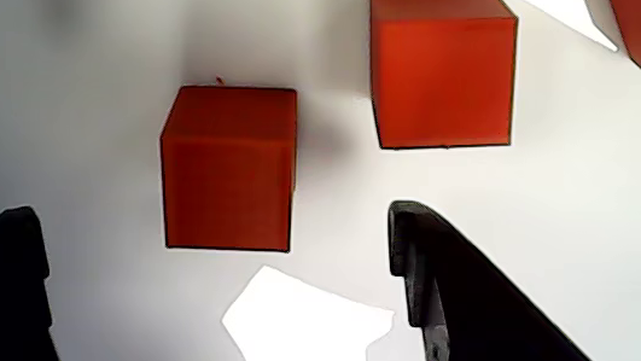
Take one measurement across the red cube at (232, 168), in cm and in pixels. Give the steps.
True size ≈ 2.3 cm
Opposite edges: (162, 165), (295, 171)
Size in the image = √((295 − 162)² + (171 − 165)²) = 133 px
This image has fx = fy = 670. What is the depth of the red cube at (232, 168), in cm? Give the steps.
Depth = focal length × true size / size in the image = 670 × 2.3 / 133 = 11.6 cm
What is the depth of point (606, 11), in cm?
12.6
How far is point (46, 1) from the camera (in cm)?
12.5
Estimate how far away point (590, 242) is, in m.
0.142
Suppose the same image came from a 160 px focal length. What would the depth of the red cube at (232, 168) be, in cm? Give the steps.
Depth = focal length × true size / size in the image = 160 × 2.3 / 133 = 2.8 cm
